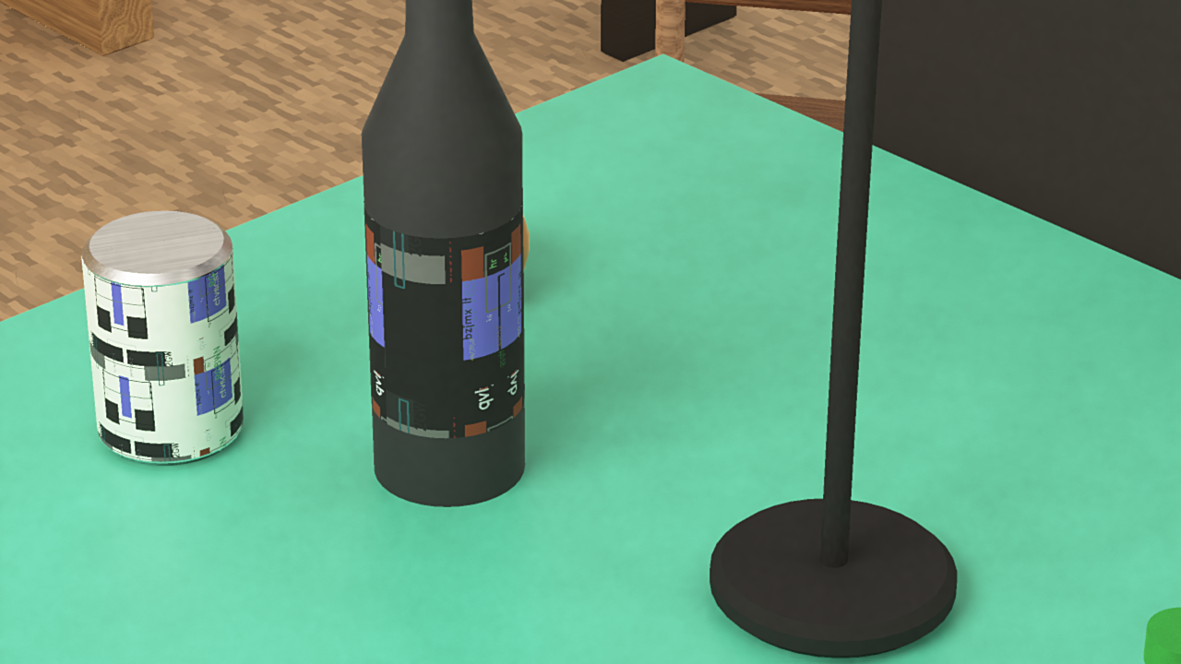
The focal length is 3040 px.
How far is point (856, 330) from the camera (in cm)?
135.8
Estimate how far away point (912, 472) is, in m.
1.522
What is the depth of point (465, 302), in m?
1.438
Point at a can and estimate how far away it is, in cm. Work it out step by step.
Location: (163, 337)
Opposite edges: (153, 211), (176, 463)
Span in the image = sqrt((176 - 153)^2 + (463 - 211)^2) = 253 px
True span ≈ 12.7 cm
Depth = focal length * true span / span in the image = 3040 * 12.7 / 253 = 152.6 cm
